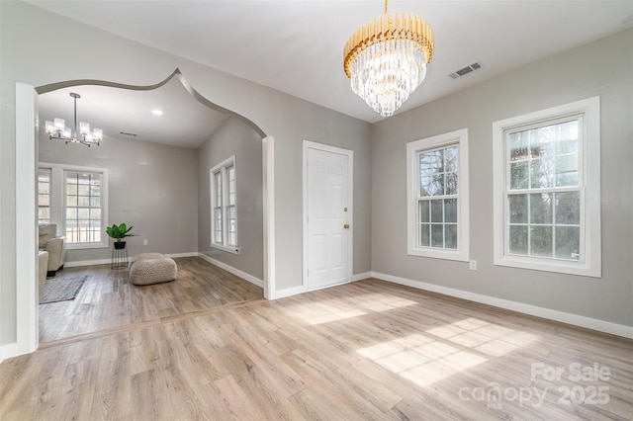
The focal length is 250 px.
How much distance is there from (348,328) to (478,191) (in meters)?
2.34

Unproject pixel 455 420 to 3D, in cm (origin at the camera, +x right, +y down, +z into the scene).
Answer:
(74, 112, 134)

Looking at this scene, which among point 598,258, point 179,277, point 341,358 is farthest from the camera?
point 179,277

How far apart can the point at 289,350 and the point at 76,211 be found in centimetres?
637

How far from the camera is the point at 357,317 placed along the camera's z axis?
2.72m

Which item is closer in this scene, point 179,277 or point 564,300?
point 564,300

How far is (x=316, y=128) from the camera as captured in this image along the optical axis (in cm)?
383

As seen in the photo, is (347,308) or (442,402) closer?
(442,402)

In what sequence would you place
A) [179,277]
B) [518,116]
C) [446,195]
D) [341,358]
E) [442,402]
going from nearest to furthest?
[442,402], [341,358], [518,116], [446,195], [179,277]

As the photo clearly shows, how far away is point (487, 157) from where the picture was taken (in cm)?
309

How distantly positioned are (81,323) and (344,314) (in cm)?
271

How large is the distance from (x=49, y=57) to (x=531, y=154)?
477cm

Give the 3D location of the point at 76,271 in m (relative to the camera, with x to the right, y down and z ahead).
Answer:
(-4.79, 1.22, 4.99)

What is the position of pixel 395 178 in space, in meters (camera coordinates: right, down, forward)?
(1.30, -0.53, 4.14)

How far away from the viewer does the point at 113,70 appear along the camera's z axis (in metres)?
2.31

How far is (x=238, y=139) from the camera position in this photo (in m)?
4.67

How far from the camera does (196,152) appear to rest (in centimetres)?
703

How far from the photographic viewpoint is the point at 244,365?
1.84 m

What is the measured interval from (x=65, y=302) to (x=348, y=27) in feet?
14.8

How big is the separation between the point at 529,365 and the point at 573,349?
0.57 metres

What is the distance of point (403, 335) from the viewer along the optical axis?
7.52ft

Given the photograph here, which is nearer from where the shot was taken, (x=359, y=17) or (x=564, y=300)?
(x=359, y=17)

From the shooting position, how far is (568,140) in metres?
2.62
